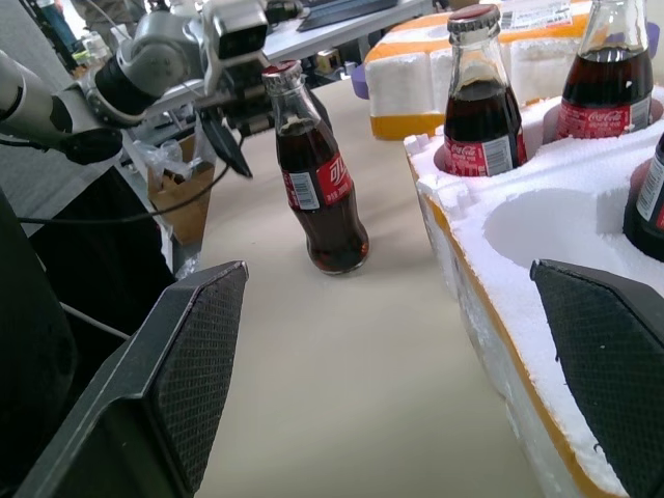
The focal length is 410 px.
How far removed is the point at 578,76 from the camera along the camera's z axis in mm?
250

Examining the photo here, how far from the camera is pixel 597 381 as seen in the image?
7.7 centimetres

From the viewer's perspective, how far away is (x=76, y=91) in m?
0.436

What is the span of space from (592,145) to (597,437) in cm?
22.7

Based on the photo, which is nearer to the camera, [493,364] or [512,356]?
[512,356]

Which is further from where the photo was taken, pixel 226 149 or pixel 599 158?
pixel 226 149

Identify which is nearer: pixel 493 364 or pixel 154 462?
pixel 154 462

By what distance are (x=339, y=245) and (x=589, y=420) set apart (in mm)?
283

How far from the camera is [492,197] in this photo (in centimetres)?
24.3

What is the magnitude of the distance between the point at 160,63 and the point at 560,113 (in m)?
0.361

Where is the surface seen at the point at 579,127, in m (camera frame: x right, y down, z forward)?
(0.160, -0.078, 0.260)

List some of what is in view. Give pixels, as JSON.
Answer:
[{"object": "cardboard box", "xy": [182, 197]}]

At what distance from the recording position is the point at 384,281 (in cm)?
36.4

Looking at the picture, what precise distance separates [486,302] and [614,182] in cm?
10.8

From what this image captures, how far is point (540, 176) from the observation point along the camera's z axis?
9.69 inches

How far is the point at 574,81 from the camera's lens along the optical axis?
0.254 m

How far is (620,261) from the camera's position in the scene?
214 mm

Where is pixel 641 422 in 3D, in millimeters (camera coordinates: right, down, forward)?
(50, 28, 65)
